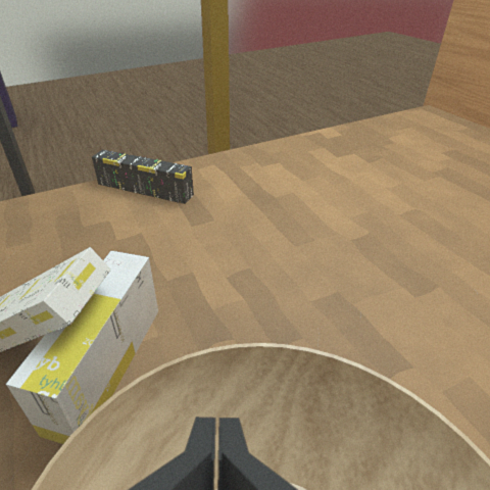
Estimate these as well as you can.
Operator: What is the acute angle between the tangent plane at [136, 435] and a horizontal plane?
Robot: 52 deg
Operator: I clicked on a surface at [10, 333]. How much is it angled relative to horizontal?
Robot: 90 deg
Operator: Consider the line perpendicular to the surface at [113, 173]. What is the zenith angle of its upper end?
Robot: 90 deg
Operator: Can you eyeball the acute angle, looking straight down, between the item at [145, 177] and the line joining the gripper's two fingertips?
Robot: 23 deg
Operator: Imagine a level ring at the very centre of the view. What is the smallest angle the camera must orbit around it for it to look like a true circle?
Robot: 52 deg
